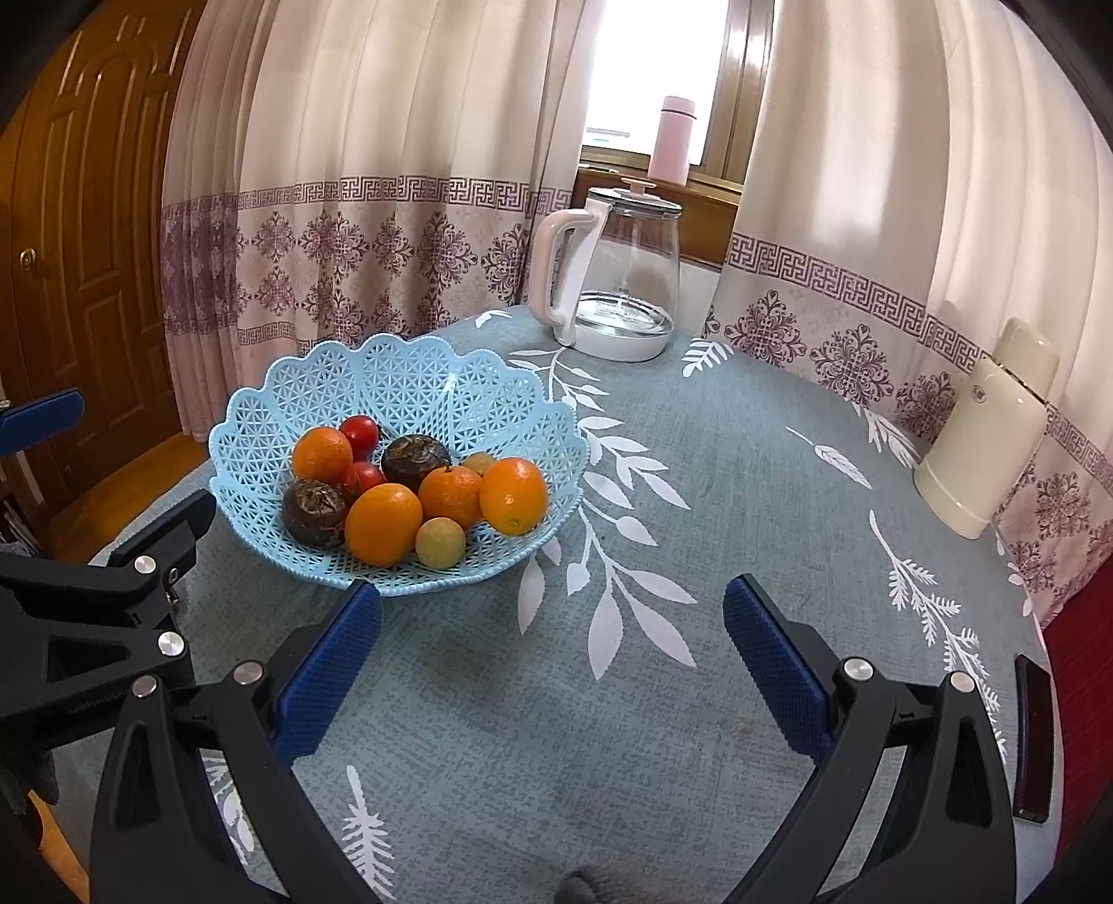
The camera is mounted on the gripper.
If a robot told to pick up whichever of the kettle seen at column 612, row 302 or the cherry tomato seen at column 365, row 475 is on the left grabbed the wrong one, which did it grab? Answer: the kettle
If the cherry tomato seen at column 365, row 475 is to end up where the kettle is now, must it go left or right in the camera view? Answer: right
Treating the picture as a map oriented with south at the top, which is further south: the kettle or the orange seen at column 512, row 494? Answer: the kettle
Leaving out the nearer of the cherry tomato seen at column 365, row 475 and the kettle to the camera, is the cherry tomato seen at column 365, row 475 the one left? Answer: no
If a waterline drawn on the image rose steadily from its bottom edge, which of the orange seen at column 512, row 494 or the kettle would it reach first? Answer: the orange
